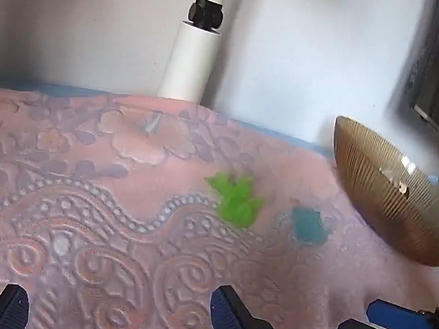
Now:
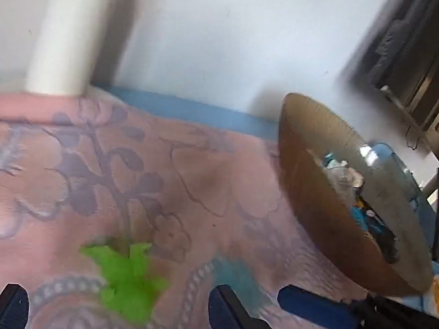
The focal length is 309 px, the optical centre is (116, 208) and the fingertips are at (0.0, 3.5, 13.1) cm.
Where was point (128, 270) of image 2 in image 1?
[236, 195]
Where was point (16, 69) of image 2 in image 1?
[144, 89]
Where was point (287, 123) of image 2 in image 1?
[340, 136]
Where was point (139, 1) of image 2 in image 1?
[229, 48]
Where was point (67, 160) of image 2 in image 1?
[192, 134]
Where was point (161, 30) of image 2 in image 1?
[246, 71]
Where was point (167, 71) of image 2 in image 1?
[251, 105]
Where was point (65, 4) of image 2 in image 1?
[189, 39]
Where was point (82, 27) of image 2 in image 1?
[200, 57]
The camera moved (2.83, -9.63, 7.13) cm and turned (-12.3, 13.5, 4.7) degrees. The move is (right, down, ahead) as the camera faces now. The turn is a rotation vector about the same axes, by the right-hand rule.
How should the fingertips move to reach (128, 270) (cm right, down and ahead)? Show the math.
Match in image 1: (236, 195)
Lens distortion: small
Corrected for the turn = (236, 195) rotated by (12.3, -13.5, -4.7) degrees = (156, 123)
Parallax in y = 123 − 270 = -147 px
Pixels from centre = 123 − 208 = -85 px
Depth = (focal length × move down − pixels from centre × move ahead) ÷ parallax = (309 × (-9.63) − (-85) × 7.13) ÷ (-147) = (-2975.67 − (-606.05)) ÷ (-147) = -2369.62 ÷ (-147) = 16.1 cm
Right of the camera = (x − centre x) × depth ÷ focal length = (128 − 116) × 16.1 ÷ 309 = 0.6 cm
Down from the camera = (y − centre y) × depth ÷ focal length = (270 − 208) × 16.1 ÷ 309 = 3.2 cm
From the fingertips = (right, down, depth) − fingertips = (0.6, 3.2, 16.1) − (0.0, 3.5, 13.1) = (0.6, -0.3, 3.0) cm
Between the fingers? no
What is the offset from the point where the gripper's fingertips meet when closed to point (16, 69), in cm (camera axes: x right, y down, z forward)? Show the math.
Match in image 1: (144, 89)
Lens distortion: too large to triangulate
Depth by eye ≈ 26.4 cm
Right of the camera ≈ -9.6 cm
Down from the camera ≈ -13.4 cm
From the fingertips = (right, down, depth) − fingertips = (-9.6, -13.4, 26.4) − (0.0, 3.5, 13.1) = (-9.6, -16.9, 13.3) cm
Between the fingers? no
